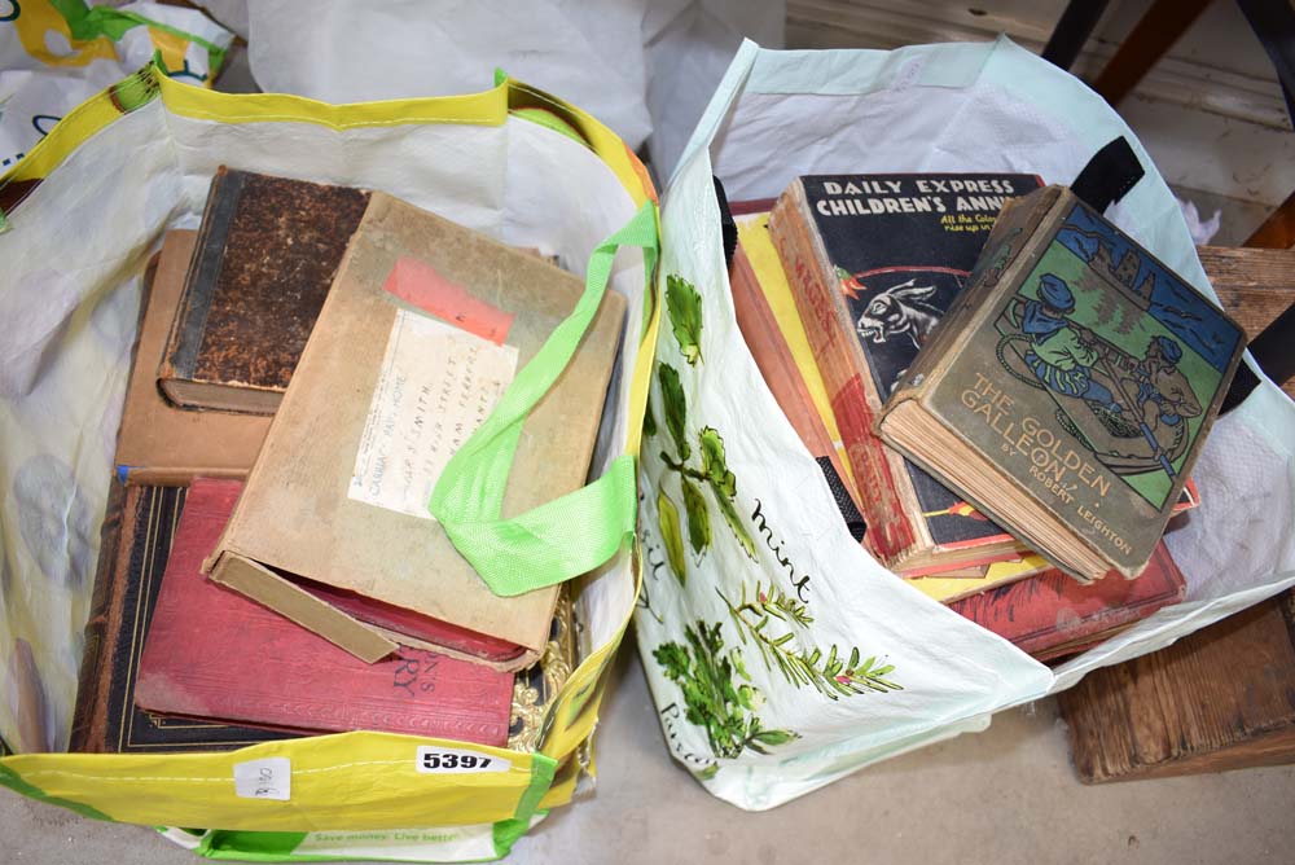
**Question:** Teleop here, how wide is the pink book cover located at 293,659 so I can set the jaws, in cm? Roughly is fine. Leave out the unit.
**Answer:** 14

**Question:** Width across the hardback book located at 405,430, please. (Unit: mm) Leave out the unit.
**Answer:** 166

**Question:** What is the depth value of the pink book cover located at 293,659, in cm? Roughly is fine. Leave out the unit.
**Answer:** 80

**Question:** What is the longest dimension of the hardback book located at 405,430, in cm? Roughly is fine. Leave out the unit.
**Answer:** 25

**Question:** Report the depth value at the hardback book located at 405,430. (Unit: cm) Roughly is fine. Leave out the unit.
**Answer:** 79

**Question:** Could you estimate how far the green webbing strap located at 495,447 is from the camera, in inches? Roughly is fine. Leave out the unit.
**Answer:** 31

